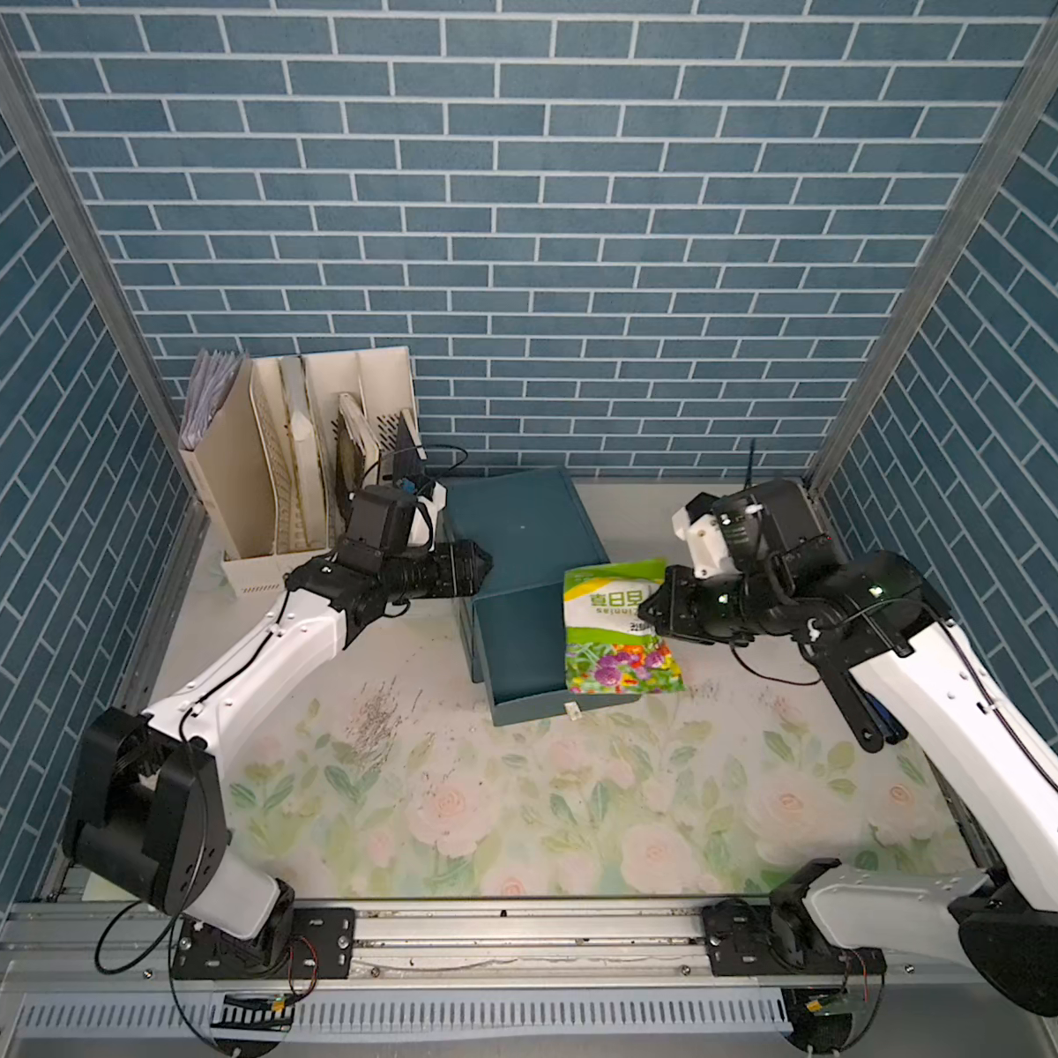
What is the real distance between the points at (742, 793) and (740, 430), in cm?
63.7
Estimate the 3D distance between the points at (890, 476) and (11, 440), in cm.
126.9
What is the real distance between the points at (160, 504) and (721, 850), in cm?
103.8
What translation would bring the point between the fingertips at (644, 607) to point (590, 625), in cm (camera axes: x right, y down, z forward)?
-5.9, 2.0, 0.3
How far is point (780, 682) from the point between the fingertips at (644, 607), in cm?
17.4
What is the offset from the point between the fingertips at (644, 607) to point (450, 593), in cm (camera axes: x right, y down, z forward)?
-21.3, -1.3, 3.3
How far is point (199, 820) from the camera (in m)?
0.441
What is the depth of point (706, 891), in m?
0.799
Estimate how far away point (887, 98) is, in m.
0.789
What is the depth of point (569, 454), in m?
1.240
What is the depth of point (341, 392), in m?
1.067
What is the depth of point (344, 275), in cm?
96.3
